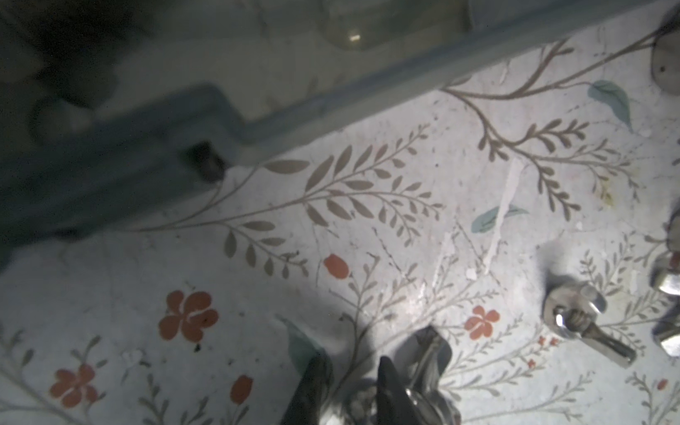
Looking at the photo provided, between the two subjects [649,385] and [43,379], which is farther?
[649,385]

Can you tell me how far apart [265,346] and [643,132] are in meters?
0.167

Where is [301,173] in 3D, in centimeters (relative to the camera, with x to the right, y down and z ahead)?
(-1.2, -1.1, 8.9)

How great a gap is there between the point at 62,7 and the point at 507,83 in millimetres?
125

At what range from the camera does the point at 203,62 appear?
0.079 meters

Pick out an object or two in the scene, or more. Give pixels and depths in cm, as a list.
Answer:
- desk (381,232): 9.6 cm
- silver wing nut (424,375): 9.5 cm

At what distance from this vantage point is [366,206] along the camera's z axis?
94 mm

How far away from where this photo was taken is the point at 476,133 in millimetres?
98

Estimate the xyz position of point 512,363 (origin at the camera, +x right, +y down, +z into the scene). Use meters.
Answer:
(0.072, 0.058, 0.113)

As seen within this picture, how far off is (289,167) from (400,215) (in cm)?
4.0

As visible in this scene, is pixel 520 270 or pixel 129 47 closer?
pixel 129 47

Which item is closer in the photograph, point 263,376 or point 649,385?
point 263,376

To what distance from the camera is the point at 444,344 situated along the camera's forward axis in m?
0.100

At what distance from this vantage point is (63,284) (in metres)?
0.081

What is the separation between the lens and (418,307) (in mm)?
102

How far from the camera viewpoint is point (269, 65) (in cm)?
8.3

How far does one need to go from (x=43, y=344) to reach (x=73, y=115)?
0.061 metres

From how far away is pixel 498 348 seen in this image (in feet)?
0.363
